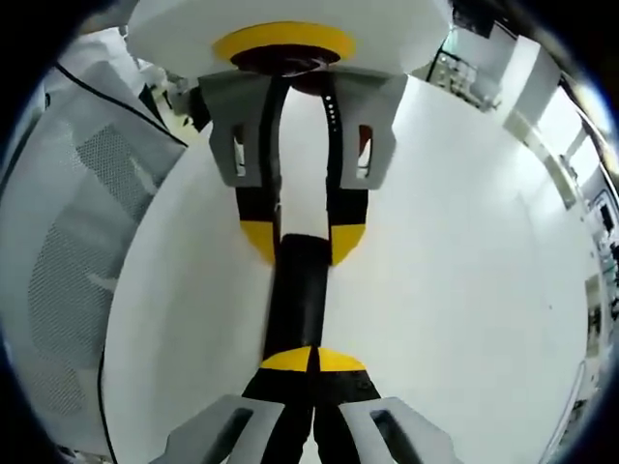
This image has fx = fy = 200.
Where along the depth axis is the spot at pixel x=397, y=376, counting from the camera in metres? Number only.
0.126

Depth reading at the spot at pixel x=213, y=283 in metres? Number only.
0.150

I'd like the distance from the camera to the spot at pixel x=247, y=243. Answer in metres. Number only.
0.165

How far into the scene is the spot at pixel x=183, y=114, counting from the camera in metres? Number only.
0.808

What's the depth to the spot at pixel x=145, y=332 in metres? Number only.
0.126

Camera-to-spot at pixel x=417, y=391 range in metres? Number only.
0.120

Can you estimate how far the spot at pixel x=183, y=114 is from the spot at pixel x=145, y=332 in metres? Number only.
1.215

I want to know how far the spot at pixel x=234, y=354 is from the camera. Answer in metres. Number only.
0.129

